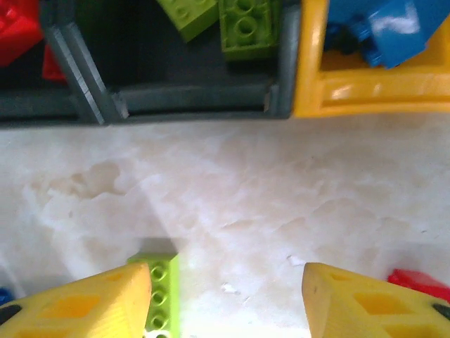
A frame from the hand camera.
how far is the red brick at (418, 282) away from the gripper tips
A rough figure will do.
6 inches in a straight line.
